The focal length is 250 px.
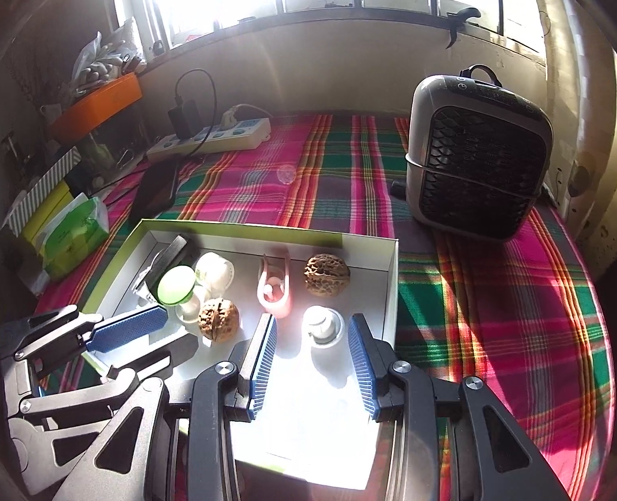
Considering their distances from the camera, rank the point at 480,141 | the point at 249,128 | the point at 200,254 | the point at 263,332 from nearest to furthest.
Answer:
the point at 263,332, the point at 480,141, the point at 200,254, the point at 249,128

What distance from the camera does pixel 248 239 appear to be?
19.3 centimetres

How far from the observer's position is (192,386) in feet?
0.220

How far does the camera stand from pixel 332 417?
0.393 ft

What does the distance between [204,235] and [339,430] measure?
0.183m

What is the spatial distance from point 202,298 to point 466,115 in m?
0.231

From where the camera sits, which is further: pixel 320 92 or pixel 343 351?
pixel 320 92

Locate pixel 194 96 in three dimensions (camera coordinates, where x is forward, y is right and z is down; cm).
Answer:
(43.0, -25.2, -34.5)

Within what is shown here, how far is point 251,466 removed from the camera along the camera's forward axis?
0.102 meters

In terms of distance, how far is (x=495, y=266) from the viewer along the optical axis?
170 mm

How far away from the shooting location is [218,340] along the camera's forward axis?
5.79 inches

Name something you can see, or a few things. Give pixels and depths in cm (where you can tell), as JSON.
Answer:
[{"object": "orange tray", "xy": [97, 106]}, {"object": "small white knob", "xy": [323, 324], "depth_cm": 13.5}, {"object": "grey fan heater", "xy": [475, 154], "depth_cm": 13.6}]

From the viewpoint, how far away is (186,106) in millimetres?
344

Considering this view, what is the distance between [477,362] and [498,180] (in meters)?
0.131

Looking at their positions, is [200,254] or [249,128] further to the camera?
[249,128]

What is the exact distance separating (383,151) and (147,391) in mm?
344

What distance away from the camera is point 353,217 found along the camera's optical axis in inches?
8.90

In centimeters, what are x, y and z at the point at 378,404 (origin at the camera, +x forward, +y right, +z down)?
(6.5, 2.2, 4.9)
